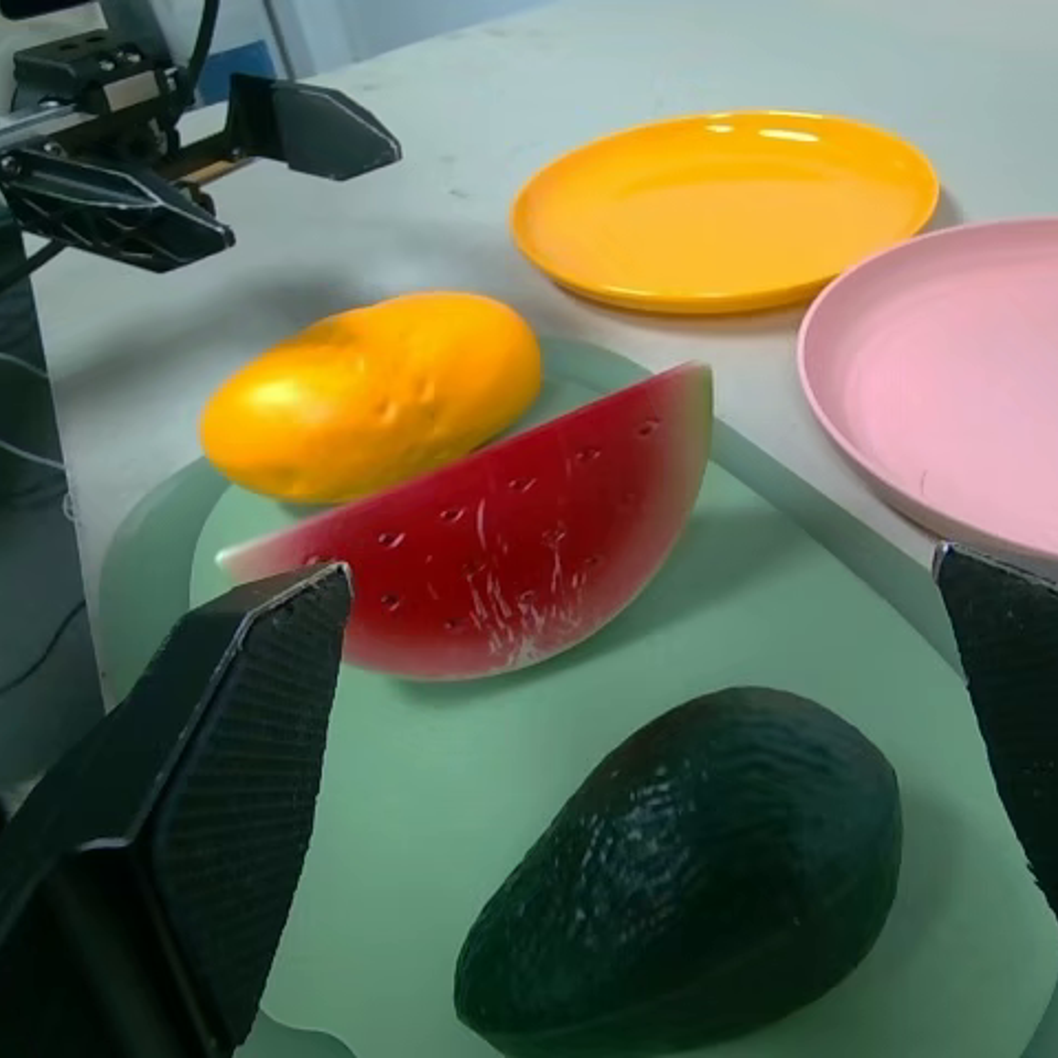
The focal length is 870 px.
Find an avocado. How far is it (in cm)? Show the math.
Pixel: (697, 884)
Edges: (566, 801), (817, 1000)
Apparent size = √((817 − 566)² + (1000 − 801)²) = 320 px
Real size ≈ 5.2 cm
Depth = focal length × real size ÷ apparent size = 870 × 5.2 ÷ 320 = 14.1 cm
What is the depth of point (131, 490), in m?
0.32
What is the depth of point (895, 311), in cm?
31.3
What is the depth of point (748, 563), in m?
0.24
